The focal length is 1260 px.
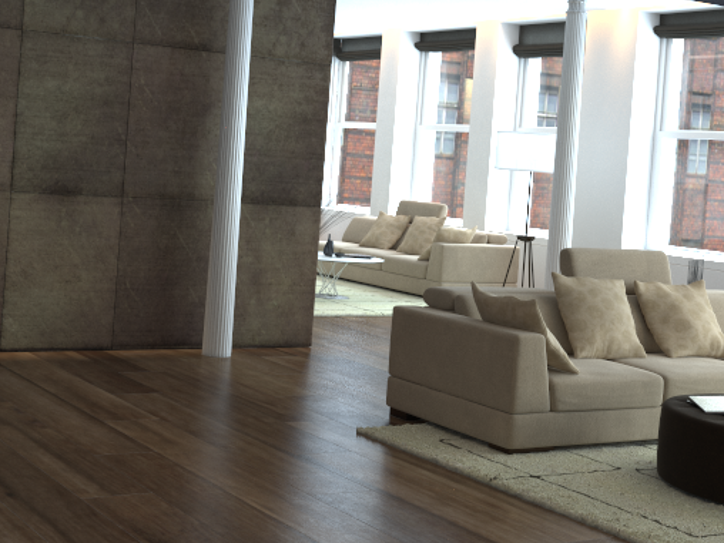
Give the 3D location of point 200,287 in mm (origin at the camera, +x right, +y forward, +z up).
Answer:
(-1090, 8492, -106)

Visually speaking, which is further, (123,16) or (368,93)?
(368,93)

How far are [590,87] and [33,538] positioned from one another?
31.9 feet

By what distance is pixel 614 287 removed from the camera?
23.4 ft

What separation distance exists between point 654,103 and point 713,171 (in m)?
0.98

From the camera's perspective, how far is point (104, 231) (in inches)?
317

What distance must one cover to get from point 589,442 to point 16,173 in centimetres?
377

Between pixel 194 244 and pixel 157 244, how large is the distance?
0.91 feet

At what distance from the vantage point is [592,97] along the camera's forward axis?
12.9 metres

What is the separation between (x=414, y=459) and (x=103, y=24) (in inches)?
143

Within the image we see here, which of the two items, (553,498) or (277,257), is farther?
(277,257)

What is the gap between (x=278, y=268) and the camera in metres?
8.82

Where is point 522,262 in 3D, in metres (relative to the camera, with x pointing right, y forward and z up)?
(1.71, 13.77, 0.10)

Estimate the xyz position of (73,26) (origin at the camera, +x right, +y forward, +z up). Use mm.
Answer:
(-1815, 7760, 1540)

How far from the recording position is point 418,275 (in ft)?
42.1

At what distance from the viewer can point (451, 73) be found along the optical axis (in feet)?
50.4

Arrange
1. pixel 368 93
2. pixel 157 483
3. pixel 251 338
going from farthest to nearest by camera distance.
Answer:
pixel 368 93 > pixel 251 338 > pixel 157 483

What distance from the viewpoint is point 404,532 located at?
15.6 feet

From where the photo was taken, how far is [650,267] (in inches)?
296

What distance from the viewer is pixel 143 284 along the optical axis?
8.25 metres

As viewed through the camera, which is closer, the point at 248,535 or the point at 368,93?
the point at 248,535

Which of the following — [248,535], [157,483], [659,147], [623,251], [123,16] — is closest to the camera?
[248,535]

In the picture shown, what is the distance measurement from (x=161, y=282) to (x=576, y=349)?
2896mm
